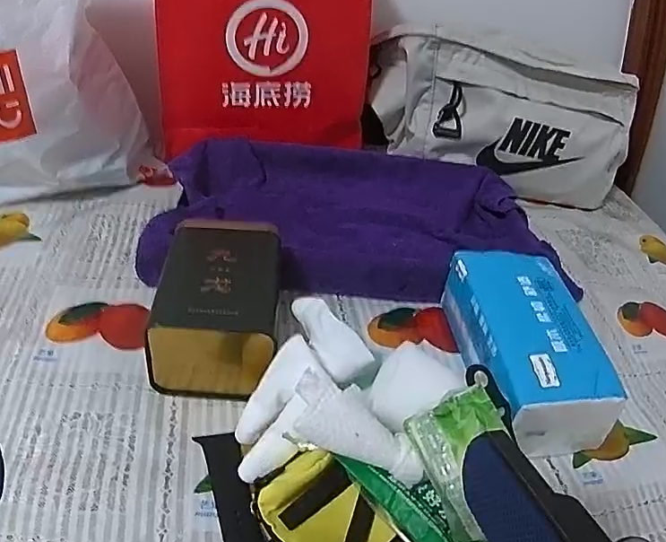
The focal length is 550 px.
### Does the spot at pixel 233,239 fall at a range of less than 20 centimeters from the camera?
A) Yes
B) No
B)

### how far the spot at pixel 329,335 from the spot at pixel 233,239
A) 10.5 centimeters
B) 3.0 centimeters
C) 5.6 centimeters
A)

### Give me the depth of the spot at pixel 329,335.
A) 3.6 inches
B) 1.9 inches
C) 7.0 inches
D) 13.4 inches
D)

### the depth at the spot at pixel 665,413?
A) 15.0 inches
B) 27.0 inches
A)

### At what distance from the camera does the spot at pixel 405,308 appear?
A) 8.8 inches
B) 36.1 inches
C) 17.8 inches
C)

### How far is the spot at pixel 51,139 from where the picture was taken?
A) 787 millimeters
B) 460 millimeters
B)

